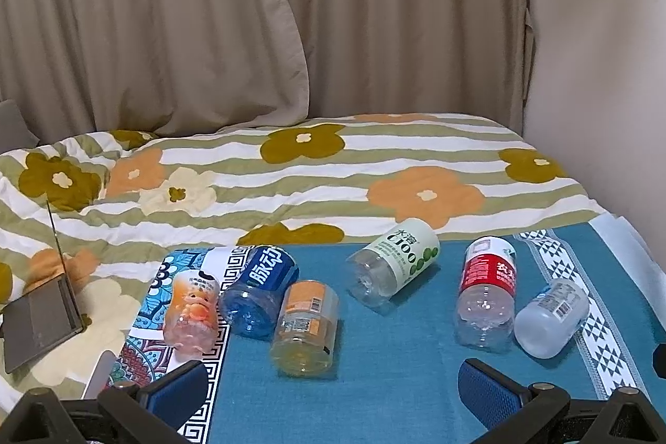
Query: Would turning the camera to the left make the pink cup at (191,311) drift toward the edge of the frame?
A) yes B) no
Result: B)
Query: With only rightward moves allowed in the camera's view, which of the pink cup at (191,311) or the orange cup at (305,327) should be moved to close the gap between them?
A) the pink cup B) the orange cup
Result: A)
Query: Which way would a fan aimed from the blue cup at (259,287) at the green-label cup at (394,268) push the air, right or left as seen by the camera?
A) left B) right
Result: B)
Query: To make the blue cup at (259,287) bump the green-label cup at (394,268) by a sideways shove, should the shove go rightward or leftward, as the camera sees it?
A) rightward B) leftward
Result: A)
